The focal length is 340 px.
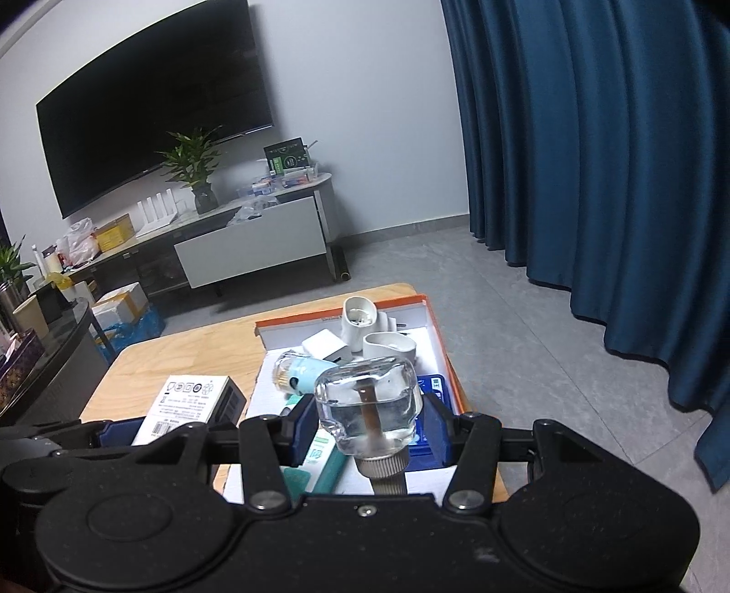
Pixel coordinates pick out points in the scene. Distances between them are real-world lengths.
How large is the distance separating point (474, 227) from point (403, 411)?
163.2 cm

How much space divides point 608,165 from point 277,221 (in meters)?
1.111

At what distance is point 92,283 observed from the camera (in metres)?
1.274

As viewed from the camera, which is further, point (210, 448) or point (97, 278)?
point (97, 278)

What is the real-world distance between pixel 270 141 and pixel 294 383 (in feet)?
4.901

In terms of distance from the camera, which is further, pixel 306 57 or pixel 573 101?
pixel 306 57

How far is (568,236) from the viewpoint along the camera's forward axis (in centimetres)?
99.4

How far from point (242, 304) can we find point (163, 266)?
1.453 feet

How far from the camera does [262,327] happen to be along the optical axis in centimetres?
44.1

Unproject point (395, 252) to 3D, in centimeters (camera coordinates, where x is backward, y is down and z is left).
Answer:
(-164.0, -33.1, -13.5)

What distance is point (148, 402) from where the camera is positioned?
0.410 meters

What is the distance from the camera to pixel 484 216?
1.428 metres

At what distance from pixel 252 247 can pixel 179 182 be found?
0.677 meters

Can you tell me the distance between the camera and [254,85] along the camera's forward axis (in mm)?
1216

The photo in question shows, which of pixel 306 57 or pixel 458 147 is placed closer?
pixel 306 57

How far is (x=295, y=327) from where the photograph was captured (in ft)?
1.442

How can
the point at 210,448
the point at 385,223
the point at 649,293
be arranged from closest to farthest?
the point at 210,448 < the point at 649,293 < the point at 385,223

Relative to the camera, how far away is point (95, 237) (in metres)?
1.317

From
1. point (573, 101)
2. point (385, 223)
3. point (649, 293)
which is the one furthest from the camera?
point (385, 223)

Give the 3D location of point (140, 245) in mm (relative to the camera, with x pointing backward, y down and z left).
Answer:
(-1261, -340, 1023)

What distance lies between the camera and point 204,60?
1.089m

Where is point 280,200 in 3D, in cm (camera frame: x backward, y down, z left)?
(-124.7, -47.1, 34.1)

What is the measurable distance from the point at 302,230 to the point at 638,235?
1102 millimetres
